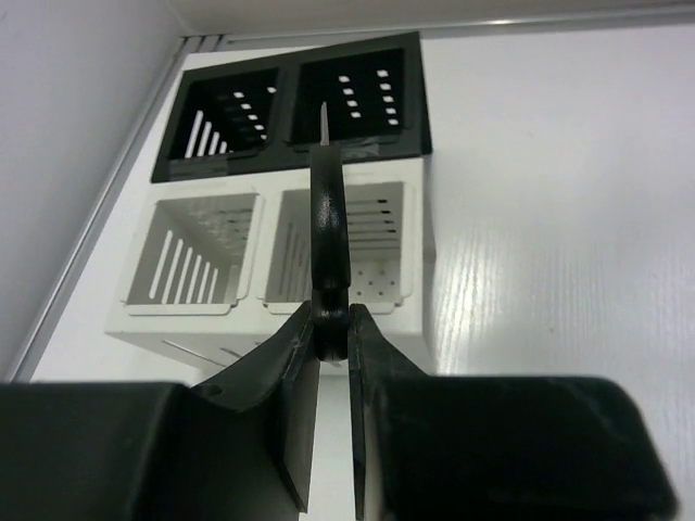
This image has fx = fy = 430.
Q1. Which of these is closer to the viewer: the point at (194, 338) or the point at (639, 238)?
A1. Going with the point at (194, 338).

Q2. Does the point at (673, 157) appear deeper in the image than the point at (78, 263)? (yes/no)
A2. No.

Q3. i need the depth for the point at (243, 338)
A3. About 23.2cm.

